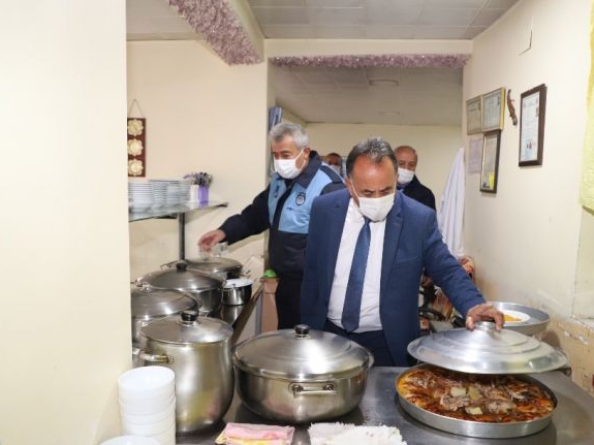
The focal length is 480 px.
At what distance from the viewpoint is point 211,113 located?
3.72m

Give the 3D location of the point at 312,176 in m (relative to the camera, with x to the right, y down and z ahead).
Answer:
(0.09, -0.26, 2.63)

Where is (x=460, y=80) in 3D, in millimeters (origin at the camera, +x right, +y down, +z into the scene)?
(1687, -1472, 4847)

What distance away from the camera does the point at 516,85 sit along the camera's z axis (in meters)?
2.69

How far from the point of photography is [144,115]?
12.4 feet

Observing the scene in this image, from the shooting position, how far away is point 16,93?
0.78 meters

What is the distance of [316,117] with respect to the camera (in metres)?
7.93

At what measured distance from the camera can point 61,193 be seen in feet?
2.96

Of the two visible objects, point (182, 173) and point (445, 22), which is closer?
point (445, 22)

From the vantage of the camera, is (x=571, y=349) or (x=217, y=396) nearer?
(x=217, y=396)

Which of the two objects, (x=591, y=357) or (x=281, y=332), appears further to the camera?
(x=591, y=357)

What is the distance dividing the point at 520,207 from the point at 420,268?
1.09 metres

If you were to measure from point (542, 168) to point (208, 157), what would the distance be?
241 cm

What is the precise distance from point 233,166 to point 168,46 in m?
1.05

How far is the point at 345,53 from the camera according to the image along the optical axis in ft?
11.9

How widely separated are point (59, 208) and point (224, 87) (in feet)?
9.77

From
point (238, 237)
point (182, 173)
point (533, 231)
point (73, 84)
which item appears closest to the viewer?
point (73, 84)

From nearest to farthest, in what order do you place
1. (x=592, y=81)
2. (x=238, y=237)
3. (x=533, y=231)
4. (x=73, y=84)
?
1. (x=73, y=84)
2. (x=592, y=81)
3. (x=533, y=231)
4. (x=238, y=237)

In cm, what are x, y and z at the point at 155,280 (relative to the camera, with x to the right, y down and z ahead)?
(-59, 24, 201)

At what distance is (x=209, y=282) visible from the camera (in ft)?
6.69

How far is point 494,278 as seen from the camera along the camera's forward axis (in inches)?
115

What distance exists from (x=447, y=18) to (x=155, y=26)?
2.00 m

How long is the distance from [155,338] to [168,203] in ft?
4.00
